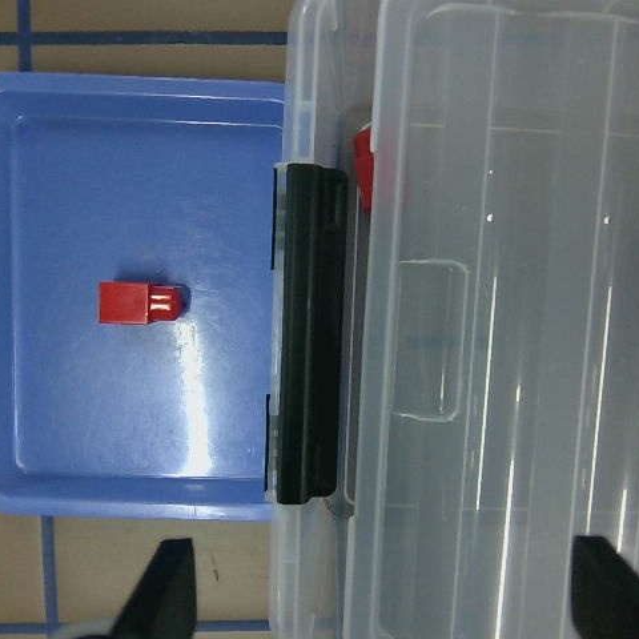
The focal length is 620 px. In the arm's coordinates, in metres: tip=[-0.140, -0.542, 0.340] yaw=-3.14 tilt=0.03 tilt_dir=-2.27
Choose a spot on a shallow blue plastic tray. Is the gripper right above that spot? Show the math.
Shallow blue plastic tray: at (97, 179)
Going straight down, the gripper lands at: (347, 358)
Error right in the image ≈ -0.193 m
Error up in the image ≈ 0.142 m
Image right, in the arm's axes = (cos(yaw), sin(yaw)) = (cos(-3.14), sin(-3.14)) = (-1.000, -0.002)
Image up, in the arm's axes = (-sin(yaw), cos(yaw)) = (0.002, -1.000)
Move = error right × image right + error up × image up = -0.193 × (-1.000, -0.002) + 0.142 × (0.002, -1.000) = (0.193, -0.142) m
New position = tip + move = (-0.140, -0.542) + (0.193, -0.142) = (0.053, -0.684) m
Distance to move = √(0.193² + (-0.142)²) = 0.240 m
Lined up (within 0.02 m)? 0.240 ≥ 0.02, so no
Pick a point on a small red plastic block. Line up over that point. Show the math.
Small red plastic block: at (127, 302)
Going straight down, the gripper lands at: (347, 358)
Error right in the image ≈ -0.163 m
Error up in the image ≈ 0.047 m
Image right, in the arm's axes = (cos(yaw), sin(yaw)) = (cos(-3.14), sin(-3.14)) = (-1.000, -0.002)
Image up, in the arm's axes = (-sin(yaw), cos(yaw)) = (0.002, -1.000)
Move = error right × image right + error up × image up = -0.163 × (-1.000, -0.002) + 0.047 × (0.002, -1.000) = (0.163, -0.047) m
New position = tip + move = (-0.140, -0.542) + (0.163, -0.047) = (0.023, -0.589) m
Distance to move = √(0.163² + (-0.047)²) = 0.170 m
Lined up before moving (within 0.02 m)? 0.170 ≥ 0.02, so no
